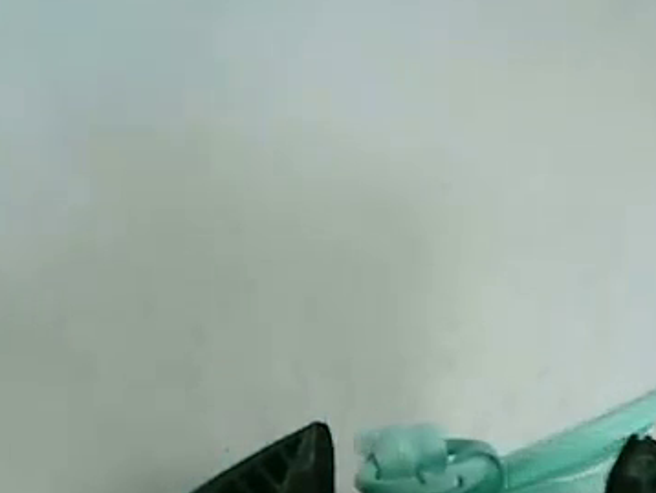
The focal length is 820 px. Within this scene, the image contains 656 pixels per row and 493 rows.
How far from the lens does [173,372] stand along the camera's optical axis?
0.362 m

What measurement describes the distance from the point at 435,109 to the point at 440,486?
29.4 centimetres

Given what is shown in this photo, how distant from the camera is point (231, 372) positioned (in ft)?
1.185

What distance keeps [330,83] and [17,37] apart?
0.158 meters

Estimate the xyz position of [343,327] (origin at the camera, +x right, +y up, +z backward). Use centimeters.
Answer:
(0.7, -3.6, -36.9)

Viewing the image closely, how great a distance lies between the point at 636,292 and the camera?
37.3 cm

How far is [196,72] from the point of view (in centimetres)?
42.5

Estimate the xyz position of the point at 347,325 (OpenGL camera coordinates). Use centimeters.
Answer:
(0.9, -3.5, -37.0)

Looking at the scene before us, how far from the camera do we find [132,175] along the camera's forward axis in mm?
403

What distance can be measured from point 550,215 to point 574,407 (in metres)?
0.093

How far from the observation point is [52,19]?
43.9cm

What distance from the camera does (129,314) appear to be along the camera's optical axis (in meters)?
0.374

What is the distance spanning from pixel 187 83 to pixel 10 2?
0.337 feet

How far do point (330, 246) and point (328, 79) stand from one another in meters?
0.091

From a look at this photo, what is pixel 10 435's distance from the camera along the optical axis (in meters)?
0.352

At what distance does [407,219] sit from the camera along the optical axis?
1.282ft

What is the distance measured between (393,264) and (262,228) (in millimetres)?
63

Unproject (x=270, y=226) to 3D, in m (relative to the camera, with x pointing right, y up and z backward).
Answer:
(-0.027, 0.009, -0.390)
